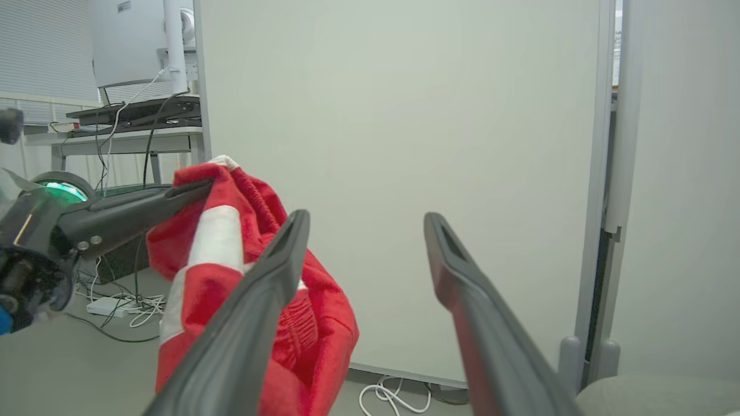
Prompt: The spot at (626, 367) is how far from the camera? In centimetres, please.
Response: It's about 63.2 centimetres away.

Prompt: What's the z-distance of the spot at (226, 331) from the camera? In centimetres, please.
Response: I'd estimate 6.6 centimetres.

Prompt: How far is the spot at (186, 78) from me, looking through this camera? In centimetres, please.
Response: It's about 110.7 centimetres away.

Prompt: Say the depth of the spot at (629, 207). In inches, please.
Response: It's about 22.7 inches away.

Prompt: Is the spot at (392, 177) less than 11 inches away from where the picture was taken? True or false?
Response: false

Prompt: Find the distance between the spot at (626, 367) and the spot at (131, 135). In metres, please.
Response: approx 1.628 metres

